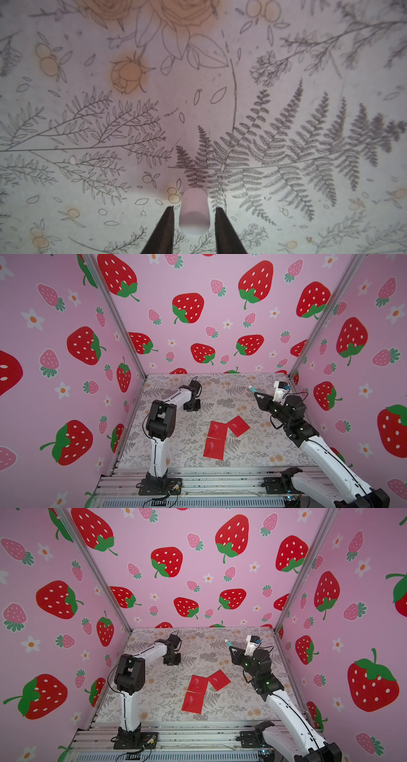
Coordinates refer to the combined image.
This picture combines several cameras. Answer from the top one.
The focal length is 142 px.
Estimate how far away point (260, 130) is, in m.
0.092
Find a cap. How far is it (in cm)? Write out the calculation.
Pixel: (193, 216)
Edge pixels: (180, 210), (209, 212)
Span in the image = sqrt((209 - 180)^2 + (212 - 210)^2) = 29 px
Real span ≈ 1.9 cm
Distance from the camera = focal length * real span / span in the image = 142 * 1.9 / 29 = 9.3 cm
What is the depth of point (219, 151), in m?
0.095
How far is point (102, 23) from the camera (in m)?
0.075
